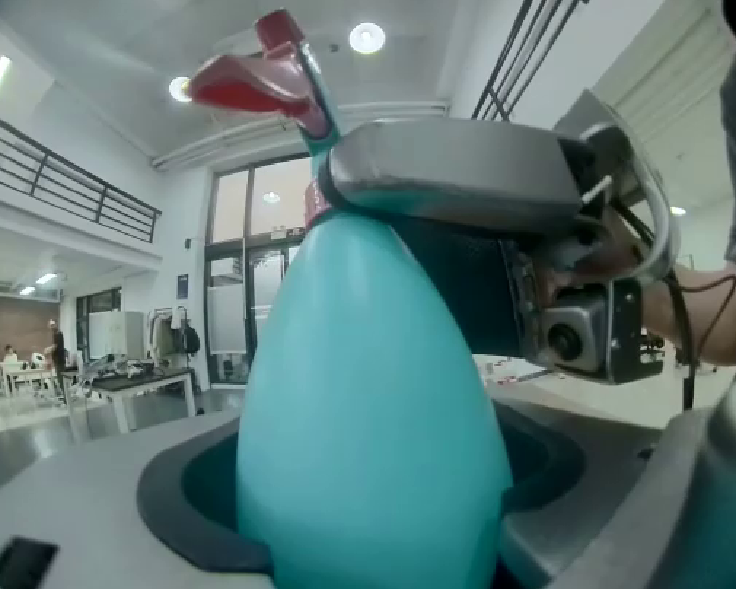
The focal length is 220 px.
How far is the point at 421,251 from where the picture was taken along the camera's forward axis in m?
0.098

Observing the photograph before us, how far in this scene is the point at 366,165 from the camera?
0.057 meters

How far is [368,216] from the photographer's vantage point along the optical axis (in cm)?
7.9

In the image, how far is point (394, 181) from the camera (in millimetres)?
55

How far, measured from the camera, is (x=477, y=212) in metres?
0.056

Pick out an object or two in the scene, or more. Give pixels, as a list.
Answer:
- red trigger (257,77)

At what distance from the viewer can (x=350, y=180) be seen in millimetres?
62
